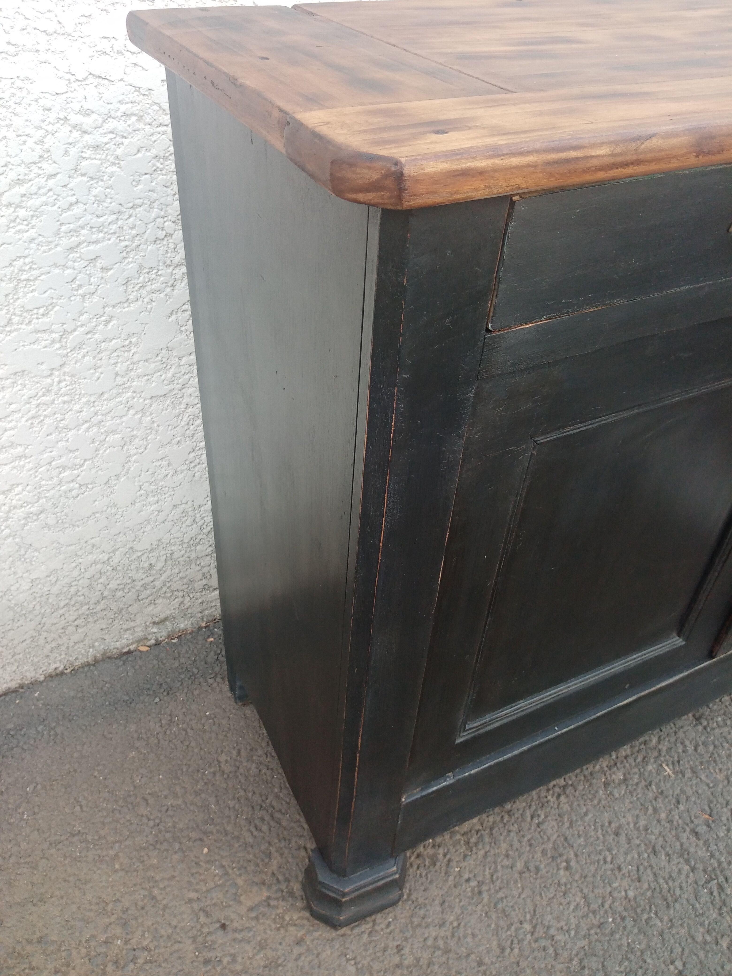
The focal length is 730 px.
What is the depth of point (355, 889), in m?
0.97
